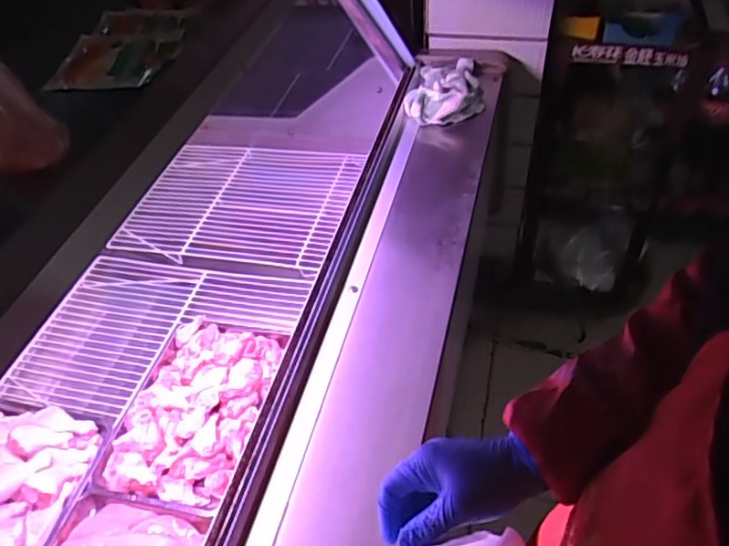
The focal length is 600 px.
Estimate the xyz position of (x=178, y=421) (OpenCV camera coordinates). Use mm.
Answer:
(-323, 258, 1040)

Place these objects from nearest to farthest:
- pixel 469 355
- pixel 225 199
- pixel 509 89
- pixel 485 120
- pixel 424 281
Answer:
pixel 424 281
pixel 485 120
pixel 509 89
pixel 225 199
pixel 469 355

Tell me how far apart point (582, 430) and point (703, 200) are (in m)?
1.682

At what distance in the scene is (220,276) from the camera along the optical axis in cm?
146.6

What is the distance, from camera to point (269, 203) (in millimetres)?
1604

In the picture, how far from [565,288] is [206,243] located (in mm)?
1107

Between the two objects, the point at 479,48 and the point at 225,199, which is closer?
the point at 479,48

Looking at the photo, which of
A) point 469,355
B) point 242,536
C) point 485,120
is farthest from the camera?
point 469,355

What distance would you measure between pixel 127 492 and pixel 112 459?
0.239 feet

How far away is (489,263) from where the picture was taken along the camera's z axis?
5.908 feet

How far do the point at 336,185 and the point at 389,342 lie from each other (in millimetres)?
732

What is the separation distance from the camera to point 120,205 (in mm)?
759

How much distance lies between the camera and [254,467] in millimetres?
754

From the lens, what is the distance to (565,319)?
1910 mm

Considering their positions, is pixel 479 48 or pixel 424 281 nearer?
pixel 424 281

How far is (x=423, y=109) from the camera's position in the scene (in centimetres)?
126.1

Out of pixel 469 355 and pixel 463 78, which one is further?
pixel 469 355

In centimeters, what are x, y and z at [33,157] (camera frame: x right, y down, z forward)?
(-36.6, -12.8, 66.2)

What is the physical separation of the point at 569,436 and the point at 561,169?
1346 mm

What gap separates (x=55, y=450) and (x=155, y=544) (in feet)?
0.876

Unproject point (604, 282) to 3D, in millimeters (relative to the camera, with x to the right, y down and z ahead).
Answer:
(755, 30, 1885)

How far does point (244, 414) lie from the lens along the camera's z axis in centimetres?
106.0

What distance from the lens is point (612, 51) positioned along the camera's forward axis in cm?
139.4
